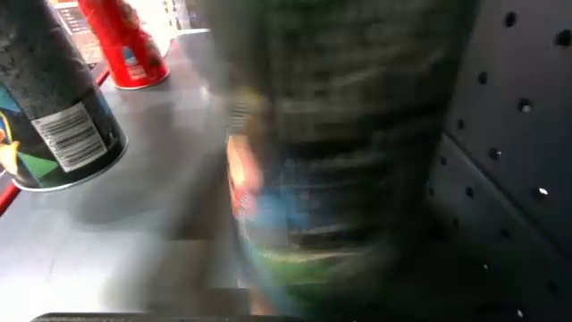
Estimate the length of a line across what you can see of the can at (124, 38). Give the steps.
Actual size ≈ 4.9 cm
Edge pixels: (101, 49), (142, 30)
Apparent size = sqrt((142 - 101)^2 + (49 - 30)^2) = 45 px
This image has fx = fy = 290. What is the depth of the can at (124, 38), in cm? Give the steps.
Depth = focal length * actual size / apparent size = 290 * 4.9 / 45 = 31.6 cm
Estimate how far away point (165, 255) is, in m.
0.185
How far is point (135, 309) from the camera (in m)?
0.157
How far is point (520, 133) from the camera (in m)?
0.124
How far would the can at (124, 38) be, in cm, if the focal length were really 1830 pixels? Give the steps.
Depth = focal length * actual size / apparent size = 1830 * 4.9 / 45 = 199.3 cm
